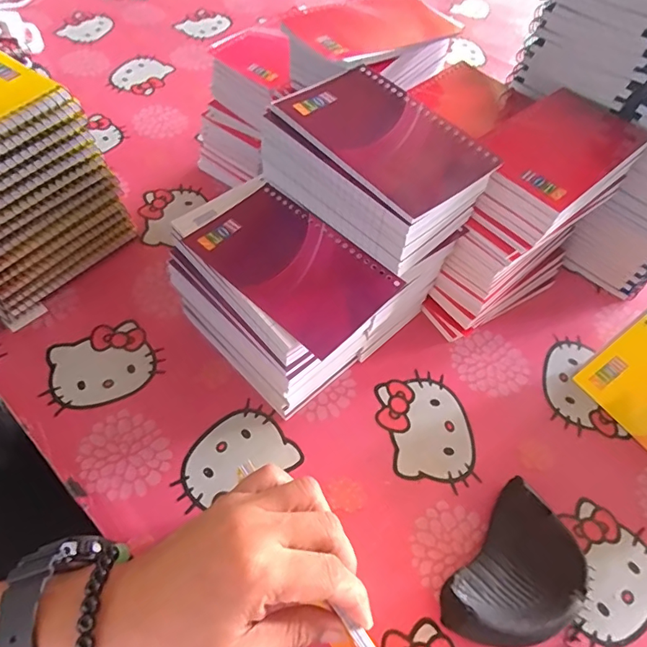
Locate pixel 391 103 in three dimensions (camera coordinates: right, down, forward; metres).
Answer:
(0.045, -0.146, 0.314)

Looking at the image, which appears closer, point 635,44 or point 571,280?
point 635,44

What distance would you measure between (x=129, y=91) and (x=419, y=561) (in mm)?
620

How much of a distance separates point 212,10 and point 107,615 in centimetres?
81.2

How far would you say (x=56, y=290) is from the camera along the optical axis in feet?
1.38

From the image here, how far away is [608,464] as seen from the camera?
0.36m

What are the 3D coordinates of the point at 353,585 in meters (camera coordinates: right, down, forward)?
(0.014, 0.123, 0.222)

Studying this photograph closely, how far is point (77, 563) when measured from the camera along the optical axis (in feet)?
0.79

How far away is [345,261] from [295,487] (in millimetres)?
144

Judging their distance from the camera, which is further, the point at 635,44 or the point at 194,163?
the point at 194,163

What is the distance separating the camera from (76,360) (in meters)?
0.39

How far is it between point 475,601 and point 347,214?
0.26 meters

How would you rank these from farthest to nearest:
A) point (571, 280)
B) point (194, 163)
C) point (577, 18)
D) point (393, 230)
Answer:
point (194, 163), point (571, 280), point (577, 18), point (393, 230)

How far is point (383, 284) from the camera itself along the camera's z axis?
299 millimetres

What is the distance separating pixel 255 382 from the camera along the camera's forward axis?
34.8 cm

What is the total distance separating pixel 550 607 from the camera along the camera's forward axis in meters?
0.29

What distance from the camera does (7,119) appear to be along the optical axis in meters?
0.32

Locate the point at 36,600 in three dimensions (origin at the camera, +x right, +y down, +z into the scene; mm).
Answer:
(-131, 126, 216)

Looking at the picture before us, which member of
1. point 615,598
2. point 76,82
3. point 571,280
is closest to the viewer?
point 615,598

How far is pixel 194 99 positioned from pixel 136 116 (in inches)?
2.86

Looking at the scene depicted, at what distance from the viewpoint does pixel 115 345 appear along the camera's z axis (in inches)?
15.60

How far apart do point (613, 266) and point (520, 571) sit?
0.953 ft

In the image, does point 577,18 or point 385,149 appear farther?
point 577,18
